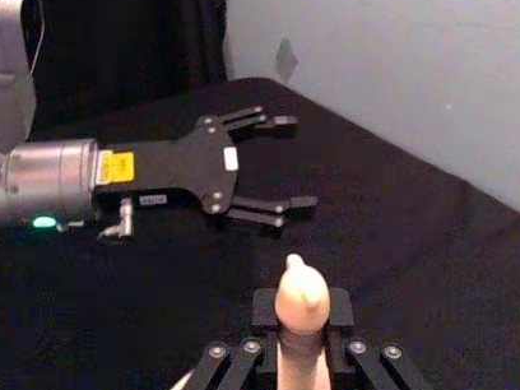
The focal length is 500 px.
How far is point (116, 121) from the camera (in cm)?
76.1
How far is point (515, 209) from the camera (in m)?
0.494
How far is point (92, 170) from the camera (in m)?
0.337
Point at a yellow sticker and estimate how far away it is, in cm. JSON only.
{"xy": [117, 168], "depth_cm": 34.1}
